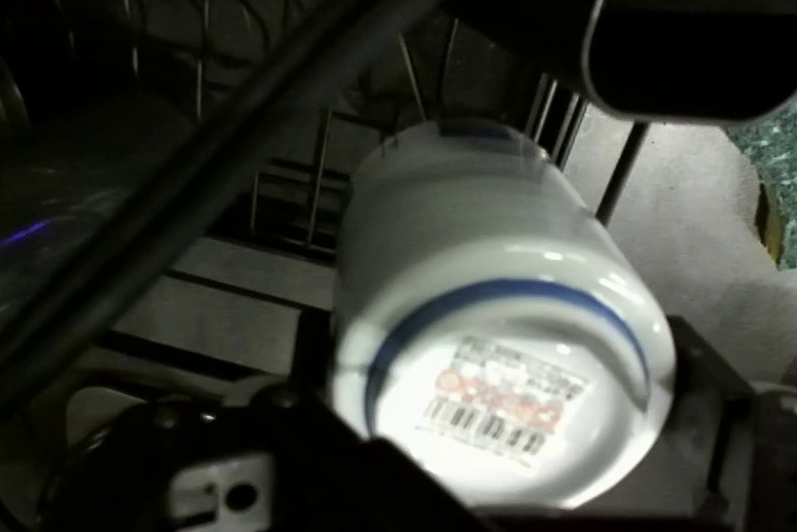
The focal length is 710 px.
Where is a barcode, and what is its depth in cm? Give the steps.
Location: (485, 428)
Endpoints: (427, 409), (541, 447)
Span in pixels = √((541 - 427)² + (447 - 409)²) = 120 px
Physical span ≈ 2.6 cm
Depth = focal length × physical span / span in pixels = 710 × 2.6 / 120 = 15.4 cm
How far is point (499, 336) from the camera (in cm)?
13.5
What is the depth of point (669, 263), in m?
0.346
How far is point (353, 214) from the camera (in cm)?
17.4
